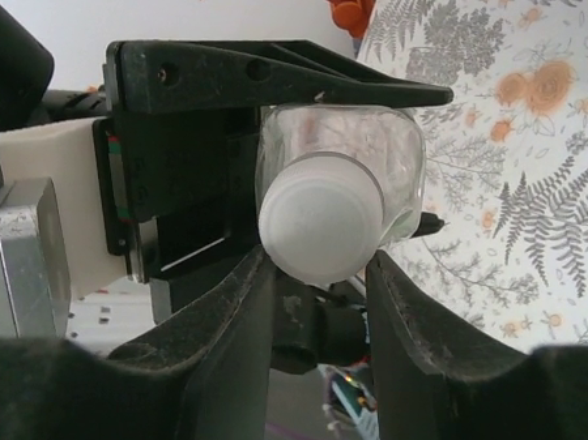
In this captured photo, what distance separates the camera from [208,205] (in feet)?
0.70

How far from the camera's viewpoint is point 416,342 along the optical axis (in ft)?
0.26

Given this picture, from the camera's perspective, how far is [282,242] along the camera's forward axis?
13.8 cm

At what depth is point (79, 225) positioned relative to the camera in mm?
196

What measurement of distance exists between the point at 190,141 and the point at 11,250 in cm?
7.1

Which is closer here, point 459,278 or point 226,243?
point 226,243

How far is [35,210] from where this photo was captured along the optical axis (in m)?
0.16

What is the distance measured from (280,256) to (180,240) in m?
0.08

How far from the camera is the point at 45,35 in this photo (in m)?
0.66

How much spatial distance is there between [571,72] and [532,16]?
0.265ft

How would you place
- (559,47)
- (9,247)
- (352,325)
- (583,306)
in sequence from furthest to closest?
(352,325) > (559,47) > (583,306) > (9,247)

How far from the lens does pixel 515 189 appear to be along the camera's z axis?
419 millimetres

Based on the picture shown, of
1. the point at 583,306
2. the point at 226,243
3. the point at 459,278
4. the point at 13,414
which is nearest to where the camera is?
the point at 13,414

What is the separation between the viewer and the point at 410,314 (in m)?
0.09

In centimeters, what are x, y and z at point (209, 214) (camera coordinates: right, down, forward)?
(-3.4, -0.2, 21.3)

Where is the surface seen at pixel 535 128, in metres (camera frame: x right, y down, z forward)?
(0.201, -0.076, 0.411)

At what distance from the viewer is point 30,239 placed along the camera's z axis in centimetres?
16.3

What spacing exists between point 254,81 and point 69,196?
0.259 ft

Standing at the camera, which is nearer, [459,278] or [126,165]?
[126,165]

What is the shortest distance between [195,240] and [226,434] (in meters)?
0.15

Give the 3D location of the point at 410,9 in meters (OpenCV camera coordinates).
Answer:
(0.147, -0.264, 0.621)

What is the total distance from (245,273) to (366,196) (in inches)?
1.47

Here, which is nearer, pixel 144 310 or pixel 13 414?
pixel 13 414
